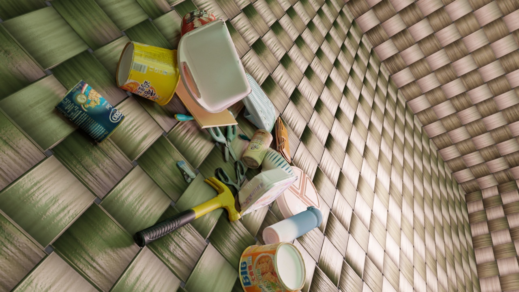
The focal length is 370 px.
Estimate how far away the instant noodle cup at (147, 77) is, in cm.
86.7
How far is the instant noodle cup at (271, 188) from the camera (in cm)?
102.0
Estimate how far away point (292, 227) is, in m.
1.05
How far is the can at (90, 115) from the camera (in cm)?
74.2
